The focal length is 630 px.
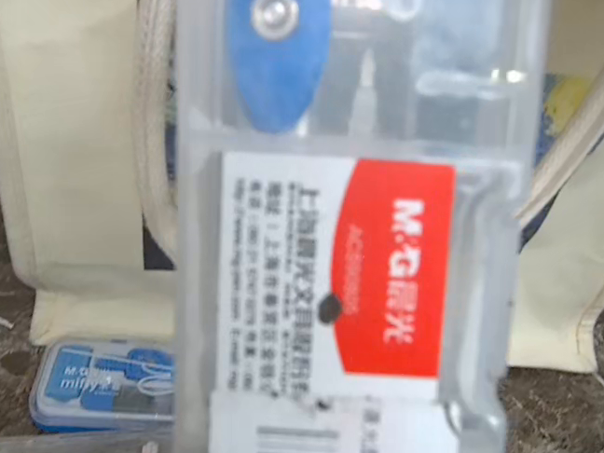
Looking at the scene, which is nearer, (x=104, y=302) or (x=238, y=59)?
(x=238, y=59)

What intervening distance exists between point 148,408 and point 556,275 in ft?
0.84

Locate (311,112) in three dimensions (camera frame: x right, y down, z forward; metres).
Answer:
(0.001, -0.011, 0.065)

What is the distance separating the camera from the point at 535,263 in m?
0.39

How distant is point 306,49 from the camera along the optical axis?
6.4 cm

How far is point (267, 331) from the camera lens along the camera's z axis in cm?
6.8

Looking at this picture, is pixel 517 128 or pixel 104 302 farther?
pixel 104 302

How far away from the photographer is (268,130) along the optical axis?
0.215ft

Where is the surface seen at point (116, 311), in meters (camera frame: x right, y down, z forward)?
(-0.108, 0.046, 0.374)

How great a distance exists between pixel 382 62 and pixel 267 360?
0.106 ft

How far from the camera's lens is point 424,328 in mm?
68

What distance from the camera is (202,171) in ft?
0.22

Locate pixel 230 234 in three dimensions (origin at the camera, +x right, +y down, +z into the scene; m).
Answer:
(-0.007, 0.001, 0.067)

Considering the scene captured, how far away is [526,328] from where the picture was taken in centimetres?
41.2

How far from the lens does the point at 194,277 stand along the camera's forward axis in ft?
0.23

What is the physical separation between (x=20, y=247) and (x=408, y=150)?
29.8 centimetres

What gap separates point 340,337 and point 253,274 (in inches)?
0.45

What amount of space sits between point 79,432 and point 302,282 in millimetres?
308

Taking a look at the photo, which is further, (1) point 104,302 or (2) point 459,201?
(1) point 104,302

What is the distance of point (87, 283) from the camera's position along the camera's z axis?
1.151ft

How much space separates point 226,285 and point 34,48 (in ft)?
0.75
